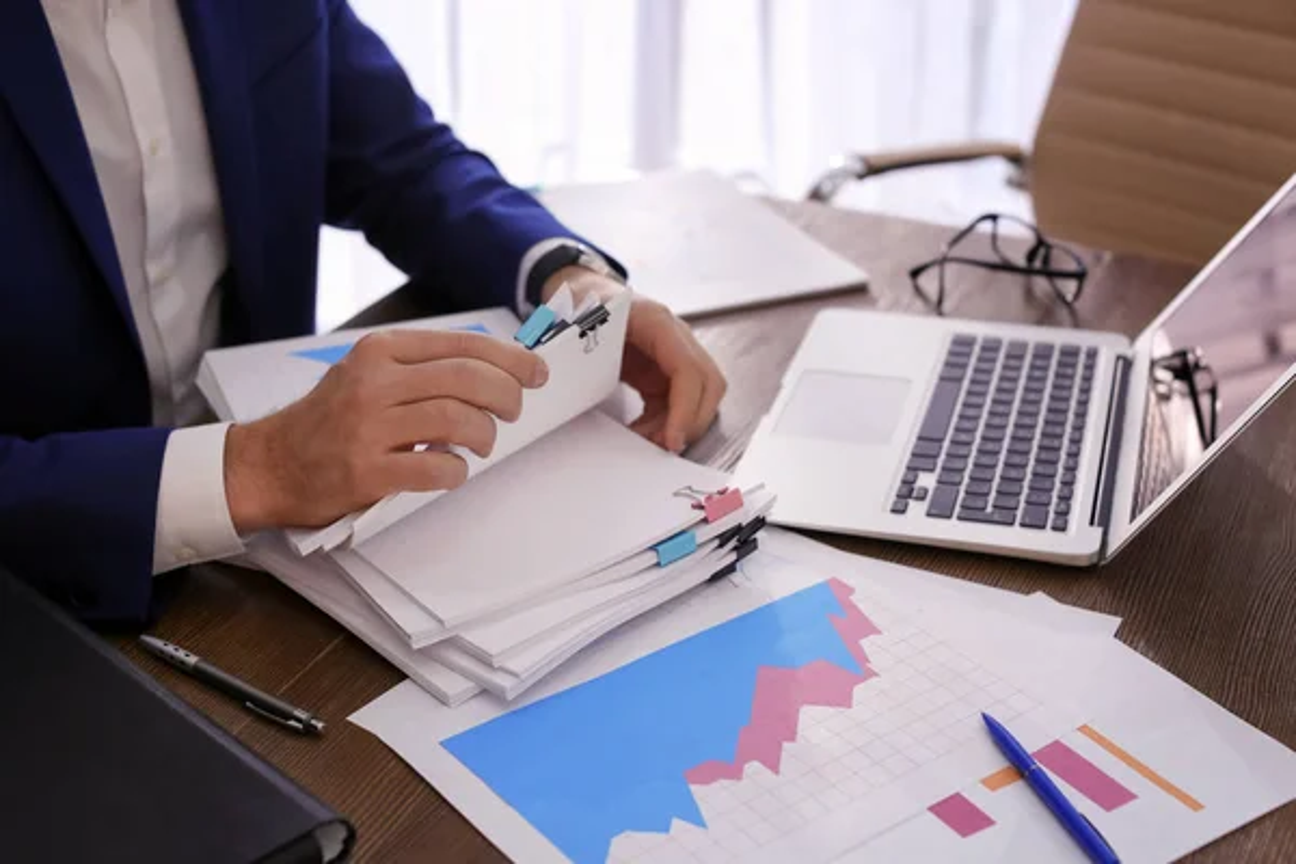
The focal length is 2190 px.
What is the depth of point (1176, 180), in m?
2.045
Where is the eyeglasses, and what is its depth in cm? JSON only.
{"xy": [1003, 260], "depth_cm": 174.3}
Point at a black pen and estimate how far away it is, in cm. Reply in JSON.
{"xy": [234, 687], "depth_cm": 121.8}
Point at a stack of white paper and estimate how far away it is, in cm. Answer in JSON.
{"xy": [504, 523], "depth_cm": 129.3}
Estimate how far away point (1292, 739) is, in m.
1.207
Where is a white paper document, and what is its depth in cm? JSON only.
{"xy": [316, 355], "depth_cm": 145.7}
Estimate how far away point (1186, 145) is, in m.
2.032
